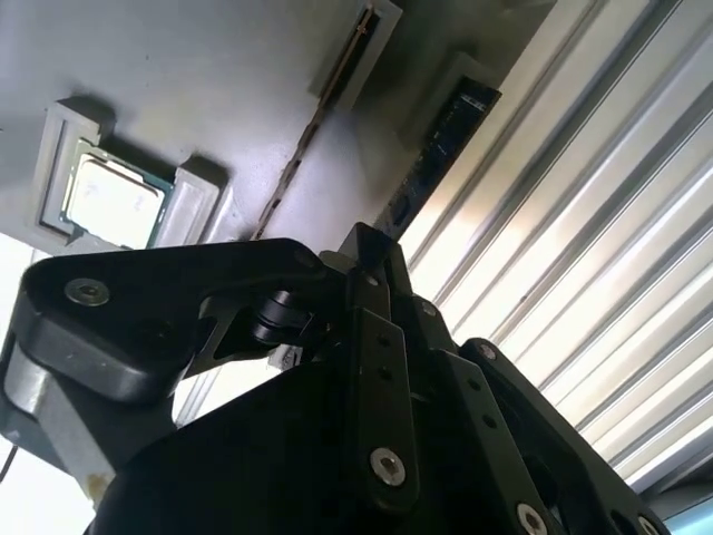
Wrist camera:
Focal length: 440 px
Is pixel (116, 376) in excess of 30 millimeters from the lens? yes
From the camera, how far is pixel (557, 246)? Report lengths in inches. 7.8 inches
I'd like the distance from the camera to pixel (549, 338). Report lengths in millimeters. 221 millimeters
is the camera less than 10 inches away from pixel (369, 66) yes
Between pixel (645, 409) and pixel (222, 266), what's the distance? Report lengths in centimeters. 25.4 centimeters
